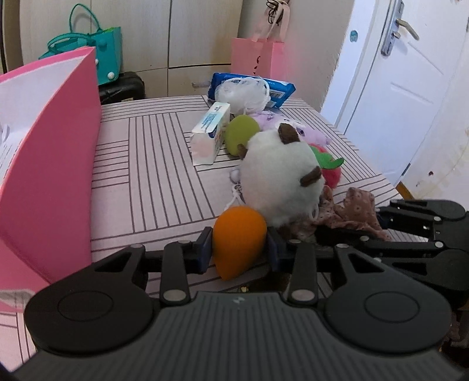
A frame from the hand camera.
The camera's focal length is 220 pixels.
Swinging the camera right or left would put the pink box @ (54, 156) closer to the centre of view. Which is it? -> left
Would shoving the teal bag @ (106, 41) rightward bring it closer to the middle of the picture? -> yes
